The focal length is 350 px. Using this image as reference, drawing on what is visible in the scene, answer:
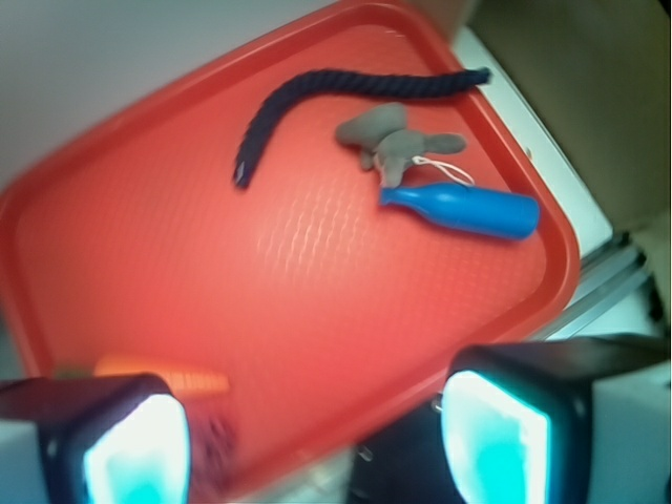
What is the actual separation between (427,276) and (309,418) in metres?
0.138

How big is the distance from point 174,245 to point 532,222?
0.266 m

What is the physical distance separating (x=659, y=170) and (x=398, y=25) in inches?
9.04

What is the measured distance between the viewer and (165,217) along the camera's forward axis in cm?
27.2

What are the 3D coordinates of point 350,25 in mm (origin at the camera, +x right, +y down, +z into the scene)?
(27, -201, 291)

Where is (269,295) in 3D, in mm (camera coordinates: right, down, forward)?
(-38, 29, 263)

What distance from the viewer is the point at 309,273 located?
0.265 metres

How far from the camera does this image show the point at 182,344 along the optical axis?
0.852 feet

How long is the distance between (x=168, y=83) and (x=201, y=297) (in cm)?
17.6

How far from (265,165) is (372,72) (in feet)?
0.395

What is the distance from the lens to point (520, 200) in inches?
9.41

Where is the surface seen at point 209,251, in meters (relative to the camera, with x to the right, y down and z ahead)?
(-0.085, -0.004, 0.268)

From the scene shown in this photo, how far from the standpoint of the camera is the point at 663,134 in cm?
19.6

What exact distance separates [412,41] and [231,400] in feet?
1.074

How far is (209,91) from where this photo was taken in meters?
0.282

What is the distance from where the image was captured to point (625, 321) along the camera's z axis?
0.259 m

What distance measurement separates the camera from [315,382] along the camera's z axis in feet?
0.836

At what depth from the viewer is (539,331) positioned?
0.251 metres
